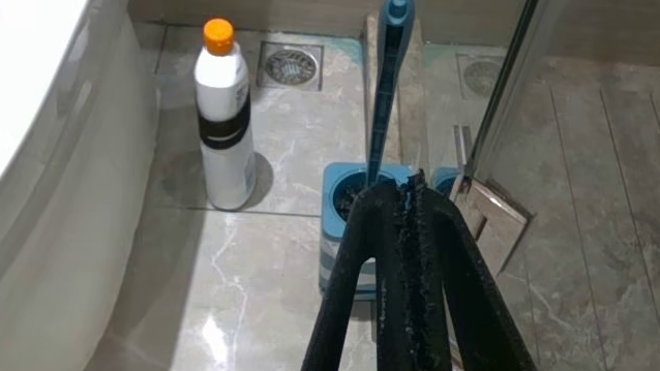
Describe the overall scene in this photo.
The view looks down on a tiled floor that seems to be in a bathroom, with a curved white fixture on the left and a glass panel on the right. Several items stand on the floor, and a square drain is set into the tiles near the wall. A dark gripper reaches in from the bottom of the picture.
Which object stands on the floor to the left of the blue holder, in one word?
Bottle
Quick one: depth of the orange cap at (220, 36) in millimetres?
around 667mm
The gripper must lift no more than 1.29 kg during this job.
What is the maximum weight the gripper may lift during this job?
The gripper may lift no more than 1.29 kg.
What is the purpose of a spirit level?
A spirit level shows whether a surface is perfectly horizontal or vertical.
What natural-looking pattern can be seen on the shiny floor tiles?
The tiles have a marble-like pattern with pale, irregular veins.
